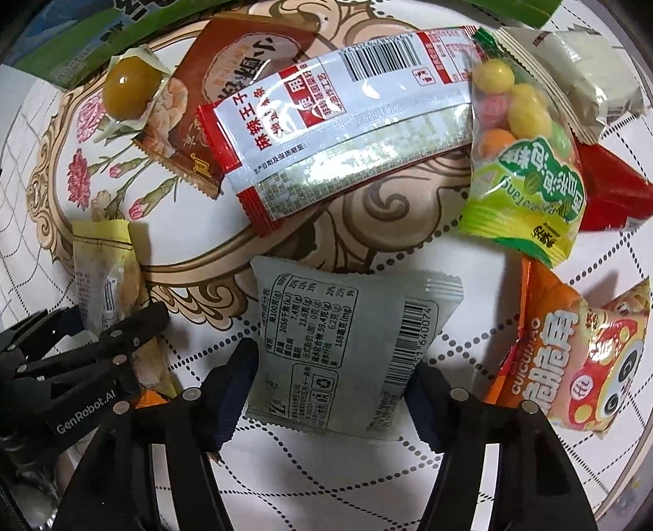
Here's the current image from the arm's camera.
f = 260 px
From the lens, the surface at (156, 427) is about 4.9 centimeters away.
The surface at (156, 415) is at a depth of 5.3 centimeters.
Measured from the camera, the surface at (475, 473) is 3.7 centimeters away.
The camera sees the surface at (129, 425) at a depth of 4.5 centimeters.
